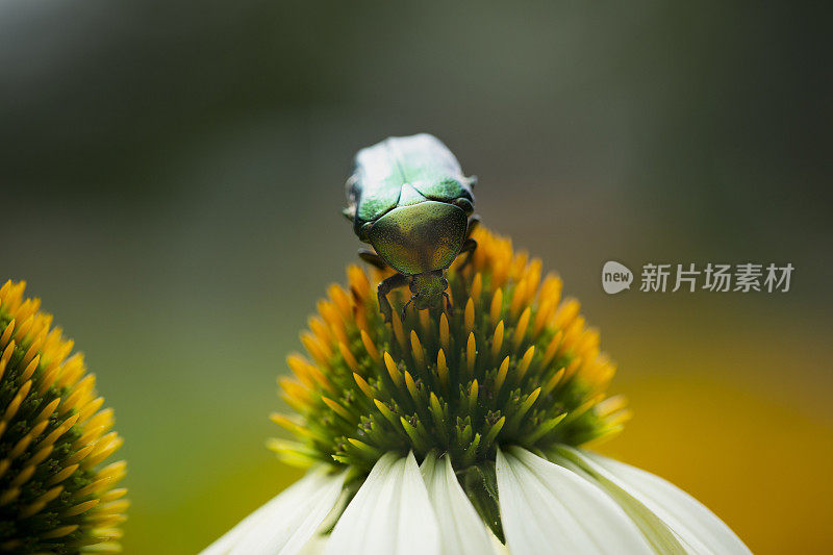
Operator: Give the depth of the beetle near 411,215 relative to the camera.
Robot: 6.3 centimeters or so.
Operator: i need the depth for the surface at 458,417
Robot: I'd estimate 6.3 centimeters.
Operator: Tell me the distance from the viewpoint to the coneflower near 462,429.
Robot: Estimated at 6.3 centimeters.
Operator: I want to know how far the surface at 407,395 is from the camera.
Robot: 6.5 centimeters.
Operator: distance from the coneflower near 462,429 to the surface at 411,405?
Robot: ~0.5 centimeters
Operator: Has the surface at 345,426 got more than 4 centimeters of space between it and the camera?
Robot: yes
Operator: distance from camera to the surface at 411,405?
Robot: It's about 6.5 centimeters away.
